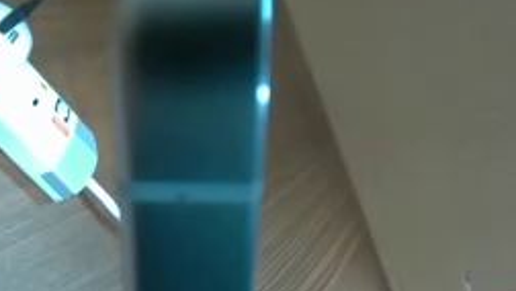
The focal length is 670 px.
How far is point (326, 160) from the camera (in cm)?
91.3
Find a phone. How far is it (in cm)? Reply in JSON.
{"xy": [197, 119], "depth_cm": 4.8}
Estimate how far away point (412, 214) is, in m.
0.927
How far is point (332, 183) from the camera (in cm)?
91.5
